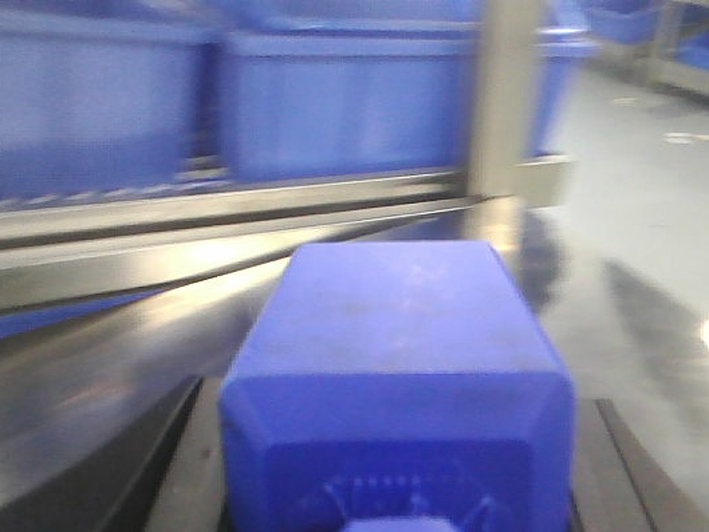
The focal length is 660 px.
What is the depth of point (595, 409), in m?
0.111
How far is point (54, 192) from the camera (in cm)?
61.3
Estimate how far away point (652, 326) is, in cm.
55.5
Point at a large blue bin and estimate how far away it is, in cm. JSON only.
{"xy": [397, 385], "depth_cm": 8.0}
